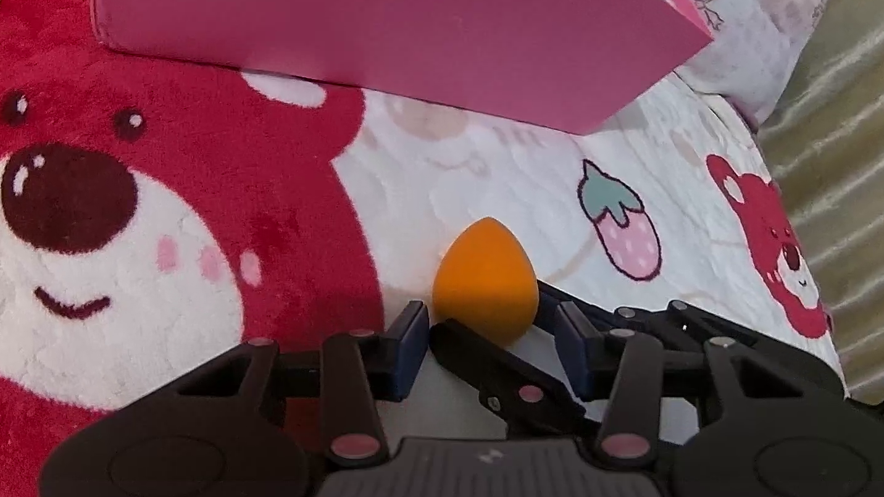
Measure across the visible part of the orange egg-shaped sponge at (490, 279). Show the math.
Physical size: about 3.8 cm
Edge pixels: (442, 259), (537, 299)
Apparent size = sqrt((537 - 442)^2 + (299 - 259)^2) = 103 px
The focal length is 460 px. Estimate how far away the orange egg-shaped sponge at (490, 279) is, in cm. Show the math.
Depth = focal length * physical size / apparent size = 460 * 3.8 / 103 = 17.0 cm
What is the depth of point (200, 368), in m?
0.077
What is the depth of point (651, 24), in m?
0.202
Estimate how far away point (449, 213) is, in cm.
19.9
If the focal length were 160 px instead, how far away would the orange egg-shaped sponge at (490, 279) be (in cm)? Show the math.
Depth = focal length * physical size / apparent size = 160 * 3.8 / 103 = 5.9 cm
